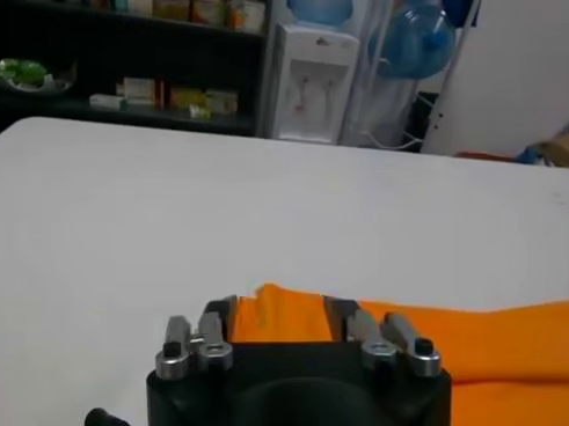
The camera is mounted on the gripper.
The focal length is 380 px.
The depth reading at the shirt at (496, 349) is 0.3m.
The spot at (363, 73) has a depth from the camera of 1.7m.
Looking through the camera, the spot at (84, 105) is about 1.6m away.
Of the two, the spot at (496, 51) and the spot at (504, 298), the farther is the spot at (496, 51).
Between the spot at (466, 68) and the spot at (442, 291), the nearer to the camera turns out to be the spot at (442, 291).
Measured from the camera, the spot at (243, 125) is 1.7m away.
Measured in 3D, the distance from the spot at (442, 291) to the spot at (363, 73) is 1.5m.
